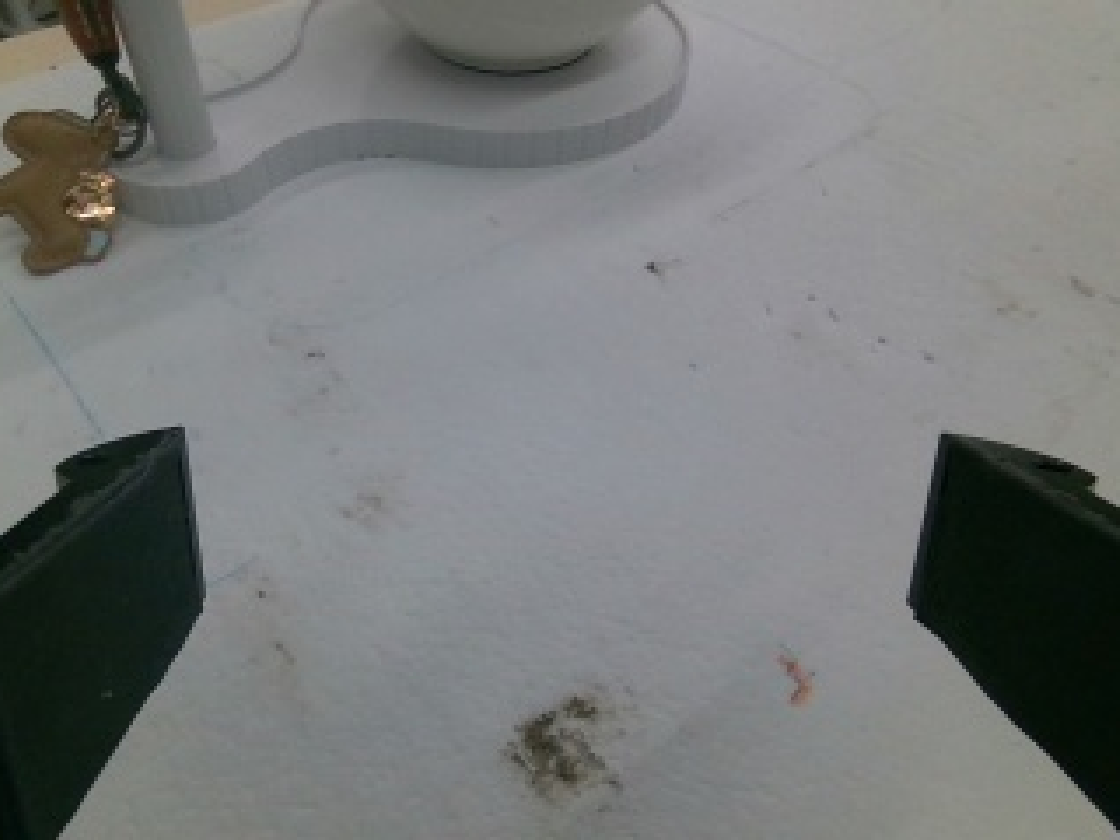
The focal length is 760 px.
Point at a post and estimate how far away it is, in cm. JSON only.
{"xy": [169, 78], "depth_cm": 24.1}
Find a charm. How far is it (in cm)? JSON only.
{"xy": [57, 194], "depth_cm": 24.4}
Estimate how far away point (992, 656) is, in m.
0.084
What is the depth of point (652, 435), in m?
0.210
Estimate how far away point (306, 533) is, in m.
0.187
